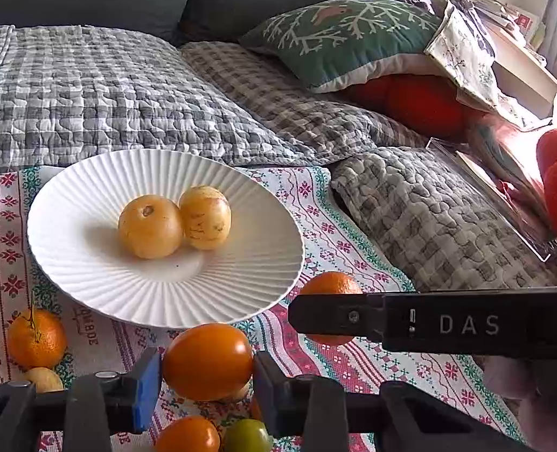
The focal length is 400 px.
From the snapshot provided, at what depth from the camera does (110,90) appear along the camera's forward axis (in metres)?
0.417

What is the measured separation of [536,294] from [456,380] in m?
0.254

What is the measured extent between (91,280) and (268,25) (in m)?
0.638

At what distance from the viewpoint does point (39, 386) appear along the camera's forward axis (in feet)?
0.579

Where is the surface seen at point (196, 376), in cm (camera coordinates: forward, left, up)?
(13.7, 2.9, -5.5)

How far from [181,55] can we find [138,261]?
2.078 ft

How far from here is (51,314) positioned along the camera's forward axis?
0.210 m

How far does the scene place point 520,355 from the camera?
9.5cm

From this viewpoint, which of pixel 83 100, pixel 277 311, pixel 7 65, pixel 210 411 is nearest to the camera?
pixel 210 411

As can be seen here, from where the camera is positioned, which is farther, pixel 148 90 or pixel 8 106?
pixel 148 90

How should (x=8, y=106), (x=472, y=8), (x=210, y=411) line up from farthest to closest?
(x=472, y=8)
(x=8, y=106)
(x=210, y=411)

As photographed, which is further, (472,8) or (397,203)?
(472,8)

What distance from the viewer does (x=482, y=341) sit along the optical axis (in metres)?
0.103

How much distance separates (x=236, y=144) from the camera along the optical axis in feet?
1.455

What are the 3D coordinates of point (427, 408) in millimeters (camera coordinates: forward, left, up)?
(85, -37, -42)

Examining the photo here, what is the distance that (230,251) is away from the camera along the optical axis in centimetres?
33.0

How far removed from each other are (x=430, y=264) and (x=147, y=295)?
293mm

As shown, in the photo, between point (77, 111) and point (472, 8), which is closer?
point (77, 111)

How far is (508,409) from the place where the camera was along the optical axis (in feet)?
0.971

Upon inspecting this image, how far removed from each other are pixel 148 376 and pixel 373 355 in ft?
0.750

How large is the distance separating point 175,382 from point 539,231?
53.7 centimetres

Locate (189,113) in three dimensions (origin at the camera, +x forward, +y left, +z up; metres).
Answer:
(0.439, 0.098, 0.130)

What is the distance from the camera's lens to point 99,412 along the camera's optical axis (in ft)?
0.243
